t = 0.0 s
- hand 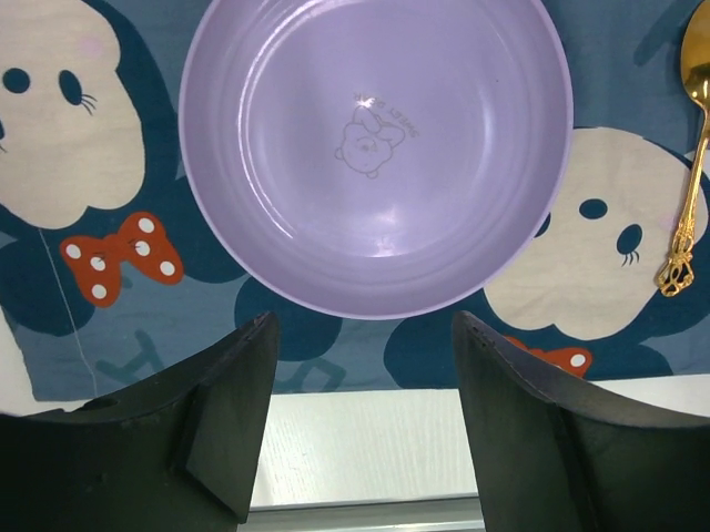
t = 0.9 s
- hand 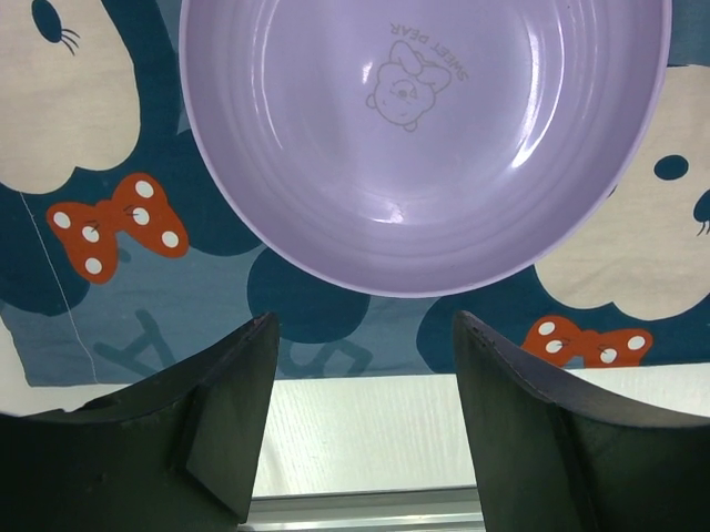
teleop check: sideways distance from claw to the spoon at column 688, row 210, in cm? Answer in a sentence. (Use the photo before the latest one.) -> The TCP must translate sideways to align with the spoon at column 688, row 210, by 18.6 centimeters right.
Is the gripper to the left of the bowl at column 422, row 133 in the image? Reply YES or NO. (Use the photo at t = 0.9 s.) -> YES
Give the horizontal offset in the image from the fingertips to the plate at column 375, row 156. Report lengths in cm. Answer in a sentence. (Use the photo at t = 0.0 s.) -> The TCP must translate sideways to align with the plate at column 375, row 156, by 0.6 centimeters right.
